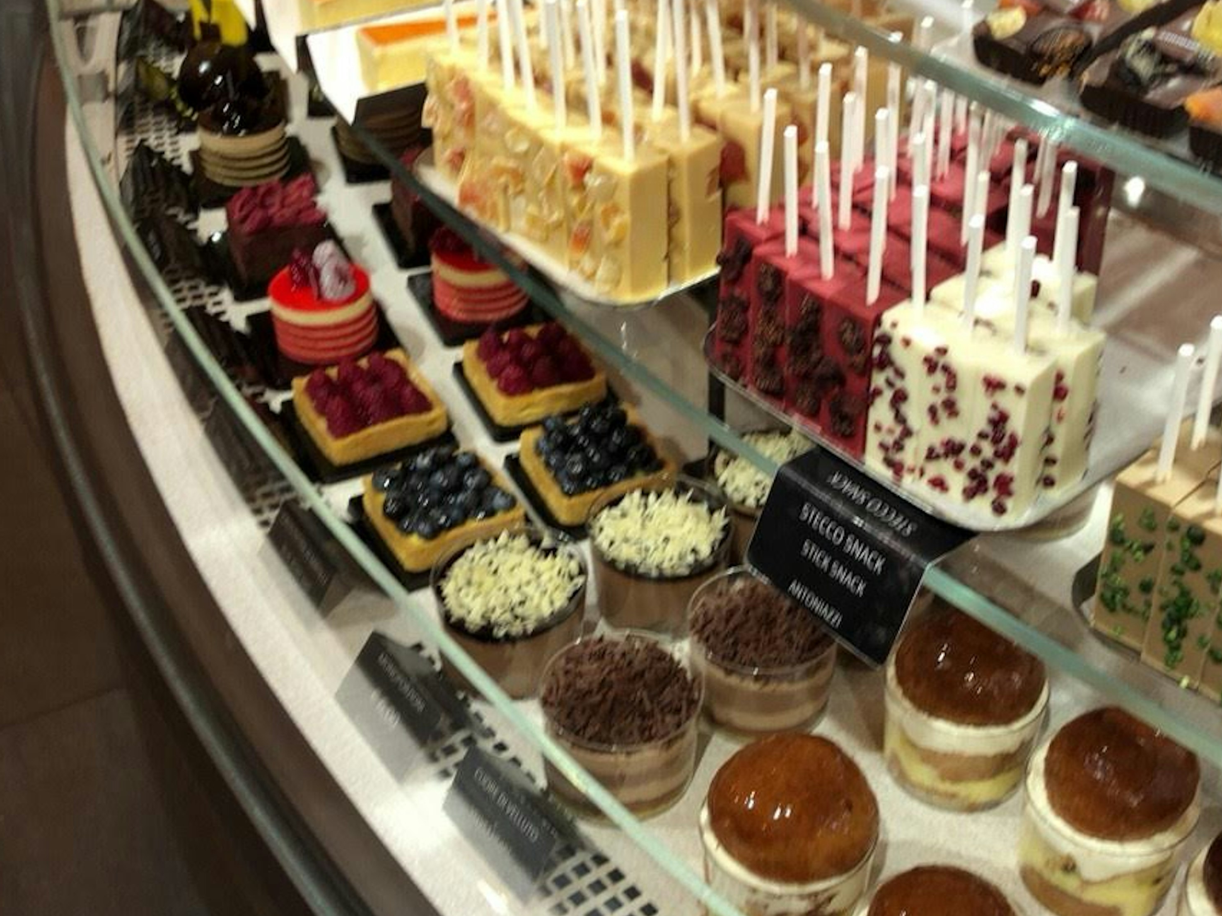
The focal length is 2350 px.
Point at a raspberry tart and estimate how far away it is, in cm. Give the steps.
Position in the image: (367, 408)
Edge pixels: (295, 410), (445, 408)
Size in the image = √((445 - 295)² + (410 - 408)²) = 150 px
Real size ≈ 7.5 cm
Distance = focal length × real size / size in the image = 2350 × 7.5 / 150 = 117.5 cm
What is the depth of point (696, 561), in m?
1.06
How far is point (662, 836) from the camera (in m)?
0.99
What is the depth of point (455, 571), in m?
1.06
